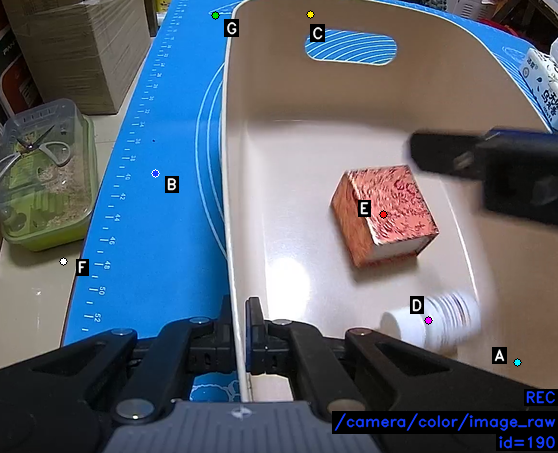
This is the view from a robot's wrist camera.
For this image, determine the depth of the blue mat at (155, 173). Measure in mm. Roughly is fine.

277 millimeters.

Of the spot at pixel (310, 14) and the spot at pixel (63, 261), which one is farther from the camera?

The spot at pixel (63, 261).

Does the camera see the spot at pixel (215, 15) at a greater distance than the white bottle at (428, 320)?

Yes.

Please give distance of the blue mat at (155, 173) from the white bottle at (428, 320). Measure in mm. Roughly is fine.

229 millimeters.

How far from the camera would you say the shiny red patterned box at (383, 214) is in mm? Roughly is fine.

231 millimeters.

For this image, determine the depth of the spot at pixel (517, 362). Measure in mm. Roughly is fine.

202 millimeters.

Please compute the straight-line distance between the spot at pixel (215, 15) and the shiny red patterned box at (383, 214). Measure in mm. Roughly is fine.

370 millimeters.

